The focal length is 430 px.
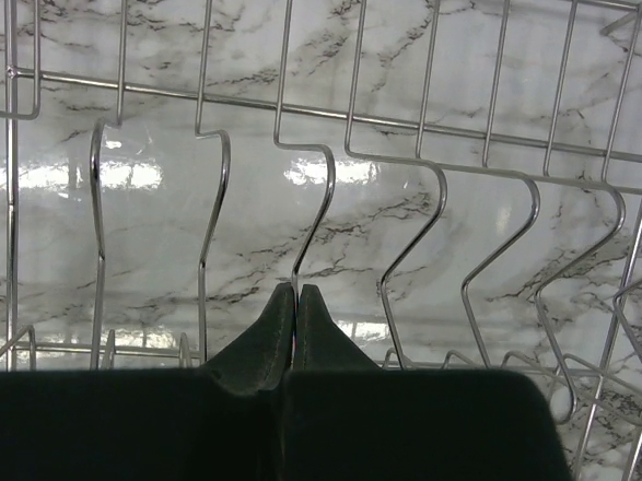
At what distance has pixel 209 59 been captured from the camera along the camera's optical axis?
189 millimetres

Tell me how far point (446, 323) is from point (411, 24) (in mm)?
151

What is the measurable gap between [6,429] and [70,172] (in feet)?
0.612

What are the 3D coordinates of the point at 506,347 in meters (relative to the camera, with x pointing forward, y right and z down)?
(0.240, 0.104, 0.060)

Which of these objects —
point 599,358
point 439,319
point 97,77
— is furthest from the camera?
point 599,358

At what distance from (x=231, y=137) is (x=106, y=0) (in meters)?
0.076

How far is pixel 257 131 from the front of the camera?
19.8 cm

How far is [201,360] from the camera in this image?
0.215 meters

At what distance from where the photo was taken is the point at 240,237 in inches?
8.12

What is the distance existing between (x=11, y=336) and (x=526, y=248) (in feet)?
0.857

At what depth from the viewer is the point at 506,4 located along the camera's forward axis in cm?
20.3

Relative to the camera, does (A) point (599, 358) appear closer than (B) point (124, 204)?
No

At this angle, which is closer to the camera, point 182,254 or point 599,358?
point 182,254

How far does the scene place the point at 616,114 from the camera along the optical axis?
0.221m

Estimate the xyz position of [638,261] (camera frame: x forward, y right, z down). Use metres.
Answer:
(0.241, 0.179, 0.012)

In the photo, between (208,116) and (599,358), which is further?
(599,358)

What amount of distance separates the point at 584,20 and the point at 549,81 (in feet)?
0.109

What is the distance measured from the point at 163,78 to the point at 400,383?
19.1cm

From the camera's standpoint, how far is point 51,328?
0.202m

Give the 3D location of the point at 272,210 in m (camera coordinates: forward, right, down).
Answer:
(0.206, -0.023, -0.014)

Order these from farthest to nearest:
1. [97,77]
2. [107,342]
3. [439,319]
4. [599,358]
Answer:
1. [599,358]
2. [439,319]
3. [107,342]
4. [97,77]

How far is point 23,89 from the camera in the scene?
0.180 meters

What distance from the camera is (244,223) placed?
205mm
